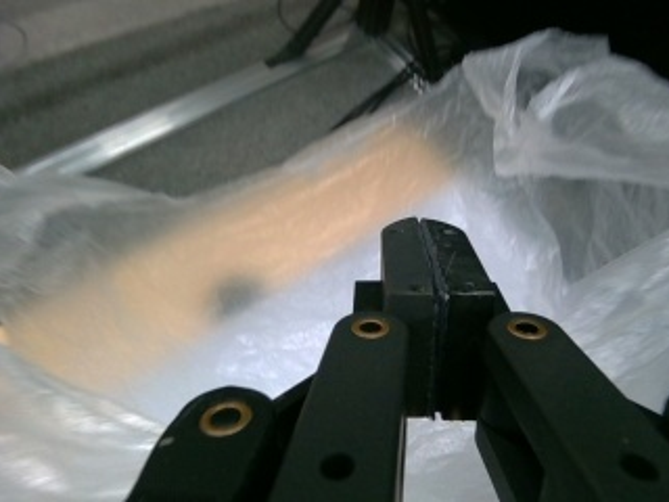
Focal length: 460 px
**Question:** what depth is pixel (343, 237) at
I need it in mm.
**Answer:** That's 418 mm.

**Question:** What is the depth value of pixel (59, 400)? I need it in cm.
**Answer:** Depth: 34.3 cm.

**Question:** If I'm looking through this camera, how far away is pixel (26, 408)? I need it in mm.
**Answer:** Maybe 341 mm.

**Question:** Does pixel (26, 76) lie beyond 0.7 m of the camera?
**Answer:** yes

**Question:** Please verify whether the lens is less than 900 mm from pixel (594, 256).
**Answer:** yes

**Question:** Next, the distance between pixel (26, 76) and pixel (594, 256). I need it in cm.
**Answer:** Roughly 147.2 cm in a straight line.

